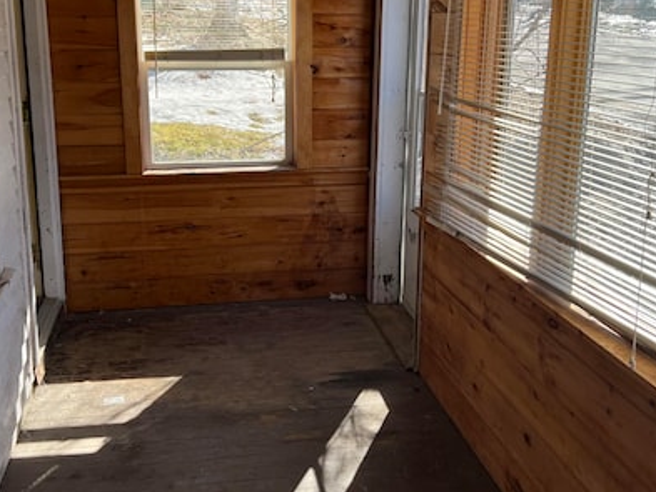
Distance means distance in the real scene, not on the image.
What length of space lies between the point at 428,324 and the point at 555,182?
4.04 feet

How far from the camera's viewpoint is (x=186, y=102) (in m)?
3.89

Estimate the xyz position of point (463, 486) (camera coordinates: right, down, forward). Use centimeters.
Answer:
(47, 83, 260)

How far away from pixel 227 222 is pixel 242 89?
2.47 feet

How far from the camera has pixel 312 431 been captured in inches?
115

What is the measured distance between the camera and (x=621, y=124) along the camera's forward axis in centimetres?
180

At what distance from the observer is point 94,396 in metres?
3.15

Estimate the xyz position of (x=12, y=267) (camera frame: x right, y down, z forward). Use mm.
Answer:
(-1208, 82, 2753)

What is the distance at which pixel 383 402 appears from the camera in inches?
123

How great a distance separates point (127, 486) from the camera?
2559 millimetres

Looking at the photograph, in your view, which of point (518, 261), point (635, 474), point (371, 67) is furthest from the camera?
point (371, 67)

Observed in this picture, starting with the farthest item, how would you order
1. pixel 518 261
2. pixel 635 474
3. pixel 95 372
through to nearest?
1. pixel 95 372
2. pixel 518 261
3. pixel 635 474

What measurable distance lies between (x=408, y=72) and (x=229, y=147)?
1070mm

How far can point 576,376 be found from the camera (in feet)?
6.74

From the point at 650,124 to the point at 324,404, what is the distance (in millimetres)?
1867

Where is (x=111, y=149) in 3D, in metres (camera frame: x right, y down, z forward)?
(-1.17, -0.52, 3.84)

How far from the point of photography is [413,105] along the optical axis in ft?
12.7

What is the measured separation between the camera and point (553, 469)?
2.23 metres

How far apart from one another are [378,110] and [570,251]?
202 centimetres

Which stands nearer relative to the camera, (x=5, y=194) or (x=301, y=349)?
(x=5, y=194)

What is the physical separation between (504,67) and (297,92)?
171cm

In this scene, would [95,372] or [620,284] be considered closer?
[620,284]
